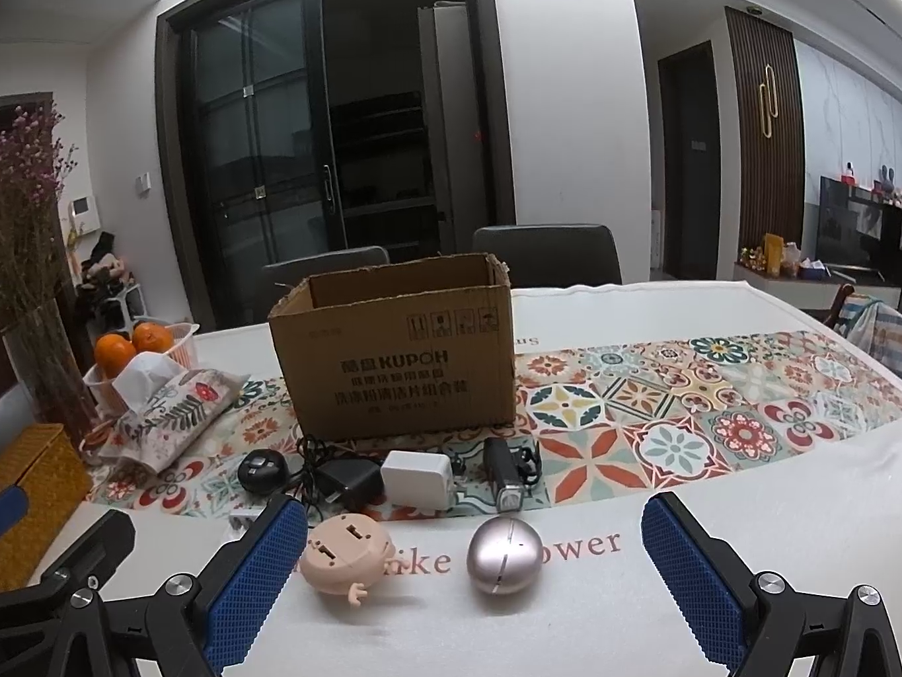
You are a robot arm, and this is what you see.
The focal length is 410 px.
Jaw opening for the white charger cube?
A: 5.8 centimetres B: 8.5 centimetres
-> A: 5.8 centimetres
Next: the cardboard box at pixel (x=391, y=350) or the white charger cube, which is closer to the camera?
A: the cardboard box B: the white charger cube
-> B: the white charger cube
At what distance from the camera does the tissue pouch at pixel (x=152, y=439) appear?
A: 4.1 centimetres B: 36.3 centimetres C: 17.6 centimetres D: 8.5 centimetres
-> B: 36.3 centimetres
